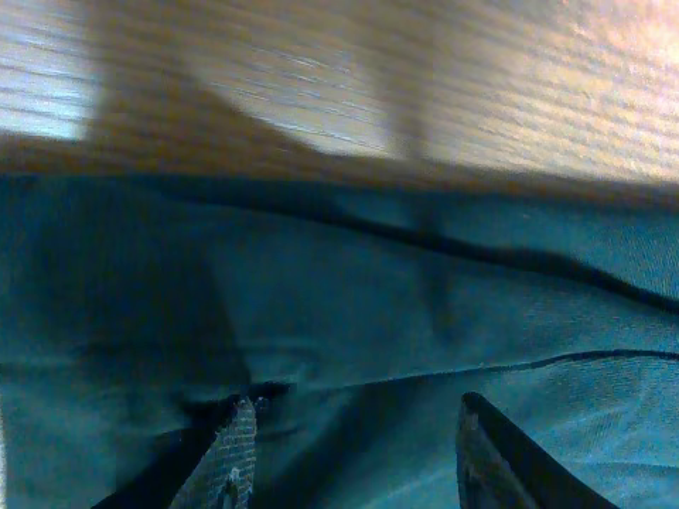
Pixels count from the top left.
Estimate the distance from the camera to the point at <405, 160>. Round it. around 4 inches
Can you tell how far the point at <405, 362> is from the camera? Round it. around 5 inches
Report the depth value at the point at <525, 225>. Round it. around 5 inches
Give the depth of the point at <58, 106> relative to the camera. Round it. around 4 inches
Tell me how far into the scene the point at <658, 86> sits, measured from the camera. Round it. around 5 inches
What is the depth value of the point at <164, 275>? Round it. around 4 inches
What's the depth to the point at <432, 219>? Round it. around 4 inches
